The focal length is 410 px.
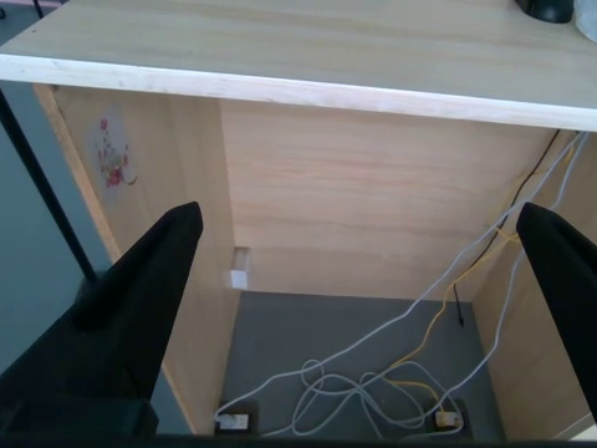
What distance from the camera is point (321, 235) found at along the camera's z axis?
43.05 inches

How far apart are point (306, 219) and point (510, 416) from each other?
717 millimetres

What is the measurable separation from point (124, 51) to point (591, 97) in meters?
0.34

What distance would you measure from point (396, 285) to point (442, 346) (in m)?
0.22

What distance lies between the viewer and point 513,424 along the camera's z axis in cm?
99.3

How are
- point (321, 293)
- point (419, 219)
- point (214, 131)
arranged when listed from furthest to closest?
point (321, 293) > point (419, 219) > point (214, 131)

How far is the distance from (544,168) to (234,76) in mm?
839

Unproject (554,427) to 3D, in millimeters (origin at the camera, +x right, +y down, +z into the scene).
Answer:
(548, 436, 839)

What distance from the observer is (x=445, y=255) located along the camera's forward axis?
3.683 feet

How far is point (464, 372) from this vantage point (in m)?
1.12

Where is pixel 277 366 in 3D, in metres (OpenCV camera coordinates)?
(-0.052, 0.388, 1.131)

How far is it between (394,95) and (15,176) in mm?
1652

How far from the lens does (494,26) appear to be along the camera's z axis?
39.5cm

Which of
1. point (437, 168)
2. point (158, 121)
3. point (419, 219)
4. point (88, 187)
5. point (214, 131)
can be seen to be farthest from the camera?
point (419, 219)

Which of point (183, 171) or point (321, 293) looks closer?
point (183, 171)

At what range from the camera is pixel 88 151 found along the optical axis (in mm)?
393

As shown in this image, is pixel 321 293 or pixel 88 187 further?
pixel 321 293

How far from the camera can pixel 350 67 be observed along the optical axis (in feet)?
1.01

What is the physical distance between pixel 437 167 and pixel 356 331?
0.54 meters

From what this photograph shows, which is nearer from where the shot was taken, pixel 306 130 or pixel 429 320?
pixel 306 130

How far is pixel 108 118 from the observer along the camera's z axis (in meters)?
0.42

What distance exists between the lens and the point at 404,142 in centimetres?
88.0

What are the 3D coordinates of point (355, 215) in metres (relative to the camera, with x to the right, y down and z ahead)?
(0.145, -0.019, 1.036)
